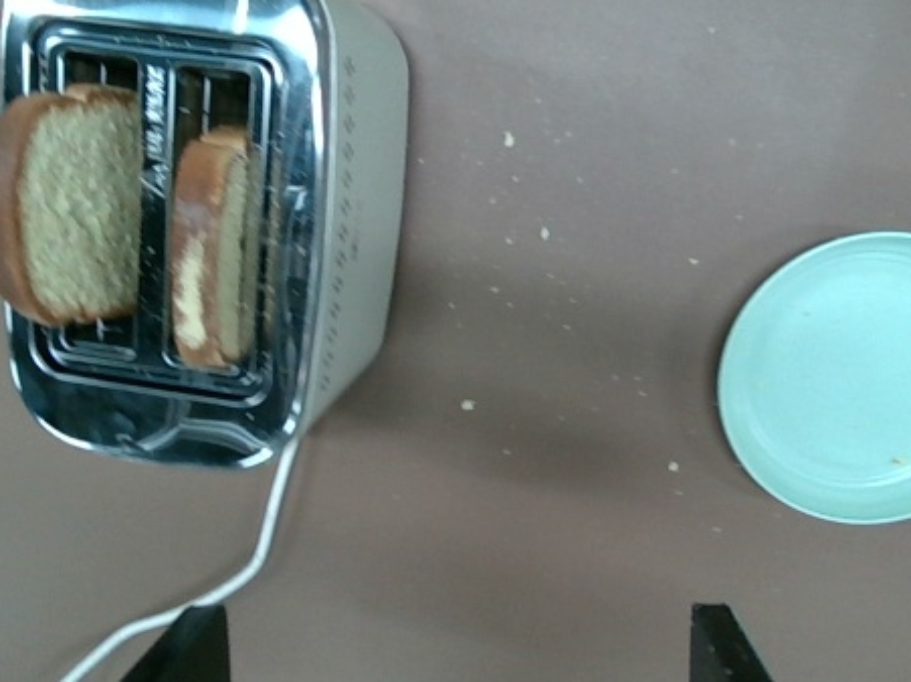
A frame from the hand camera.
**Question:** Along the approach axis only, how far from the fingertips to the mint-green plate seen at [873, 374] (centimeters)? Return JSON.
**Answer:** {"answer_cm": 35.7}

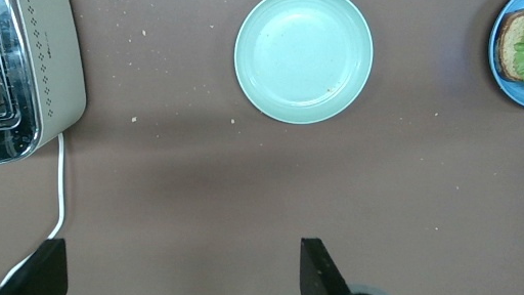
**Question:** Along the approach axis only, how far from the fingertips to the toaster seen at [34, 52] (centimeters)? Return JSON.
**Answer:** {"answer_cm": 27.4}

